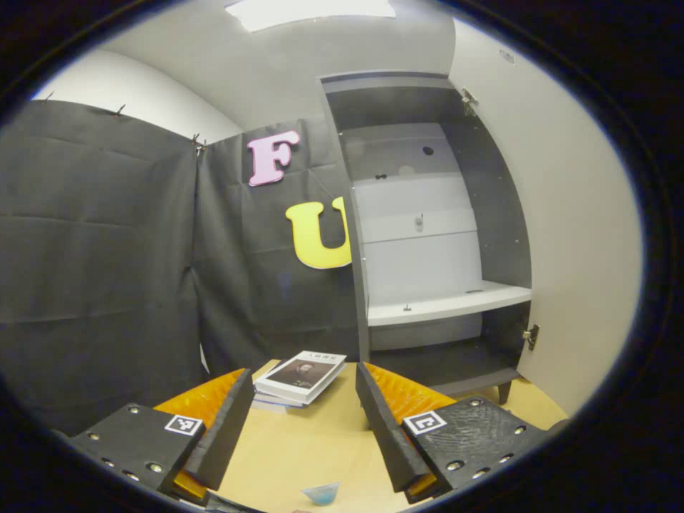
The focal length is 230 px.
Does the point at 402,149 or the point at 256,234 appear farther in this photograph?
the point at 256,234

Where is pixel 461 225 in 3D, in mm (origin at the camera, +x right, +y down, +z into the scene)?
(386, -111, 655)

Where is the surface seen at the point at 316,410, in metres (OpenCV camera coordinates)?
(-0.049, 0.504, 0.515)

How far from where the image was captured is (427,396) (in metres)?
0.090

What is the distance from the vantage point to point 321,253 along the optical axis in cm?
92.8

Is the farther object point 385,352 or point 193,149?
point 193,149

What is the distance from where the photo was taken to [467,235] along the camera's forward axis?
65.1cm

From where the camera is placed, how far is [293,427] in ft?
1.410

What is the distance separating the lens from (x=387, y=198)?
0.683m

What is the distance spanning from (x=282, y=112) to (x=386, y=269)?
7.404 ft

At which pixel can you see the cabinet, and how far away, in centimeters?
(425, 235), 66.6 centimeters

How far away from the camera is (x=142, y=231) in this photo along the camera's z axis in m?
0.742

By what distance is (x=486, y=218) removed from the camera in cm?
55.9

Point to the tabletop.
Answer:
(311,449)

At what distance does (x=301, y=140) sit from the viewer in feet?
3.294

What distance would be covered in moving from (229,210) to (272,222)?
0.819 ft

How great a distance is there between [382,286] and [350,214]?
0.349 meters

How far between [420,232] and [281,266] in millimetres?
584

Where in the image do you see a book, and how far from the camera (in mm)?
[303, 376], 573 mm

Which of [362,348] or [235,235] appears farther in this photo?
[235,235]
